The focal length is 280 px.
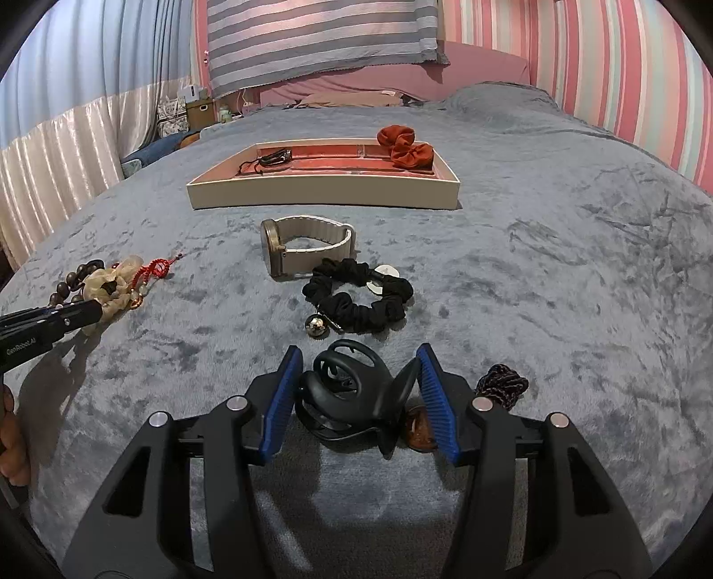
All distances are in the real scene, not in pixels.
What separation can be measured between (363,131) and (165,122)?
75.75 inches

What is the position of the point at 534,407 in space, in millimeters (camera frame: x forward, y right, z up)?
(119, 99, -69)

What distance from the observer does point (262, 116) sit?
1.142 m

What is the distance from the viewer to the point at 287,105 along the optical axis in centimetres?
153.9

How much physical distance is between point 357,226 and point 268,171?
247mm

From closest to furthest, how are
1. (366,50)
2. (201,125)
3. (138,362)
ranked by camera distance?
(138,362) → (366,50) → (201,125)

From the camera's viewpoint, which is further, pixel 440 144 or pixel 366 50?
pixel 366 50

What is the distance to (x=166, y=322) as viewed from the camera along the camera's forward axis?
0.166 metres

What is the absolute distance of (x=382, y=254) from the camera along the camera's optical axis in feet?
0.738

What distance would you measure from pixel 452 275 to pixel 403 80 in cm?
190.6

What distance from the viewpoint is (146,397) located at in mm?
116

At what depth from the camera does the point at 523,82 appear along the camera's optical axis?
4.280 feet

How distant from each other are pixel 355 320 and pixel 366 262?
6.6 cm

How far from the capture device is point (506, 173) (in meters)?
0.399

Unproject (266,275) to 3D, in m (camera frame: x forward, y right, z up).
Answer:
(0.207, -0.070, 0.006)

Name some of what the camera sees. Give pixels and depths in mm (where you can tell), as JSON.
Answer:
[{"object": "watch", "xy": [303, 250]}, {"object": "tray", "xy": [321, 194], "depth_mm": 289}, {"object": "dark cord", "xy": [272, 158]}, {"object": "black scrunchie", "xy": [357, 303]}, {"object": "amber pendant", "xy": [419, 434], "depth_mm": 111}, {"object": "red scrunchie", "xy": [403, 147], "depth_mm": 398}]

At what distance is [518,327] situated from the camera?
167 mm

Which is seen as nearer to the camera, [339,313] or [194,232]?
[339,313]
